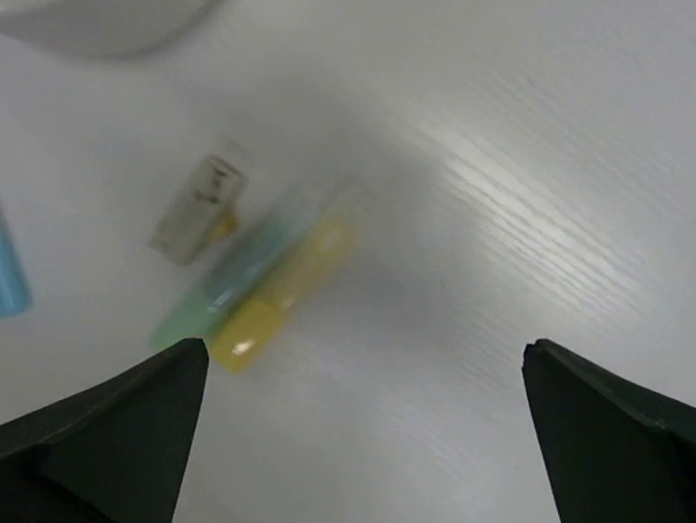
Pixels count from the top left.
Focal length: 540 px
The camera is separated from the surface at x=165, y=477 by 4.8 inches.
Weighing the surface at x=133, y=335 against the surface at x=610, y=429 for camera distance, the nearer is the surface at x=610, y=429.
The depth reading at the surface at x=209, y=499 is 12.4 inches.
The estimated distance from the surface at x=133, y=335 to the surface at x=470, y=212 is 7.7 inches.
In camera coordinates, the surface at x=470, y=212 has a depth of 10.6 inches.
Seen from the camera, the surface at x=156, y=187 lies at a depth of 11.3 inches.
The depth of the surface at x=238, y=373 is 11.8 inches.
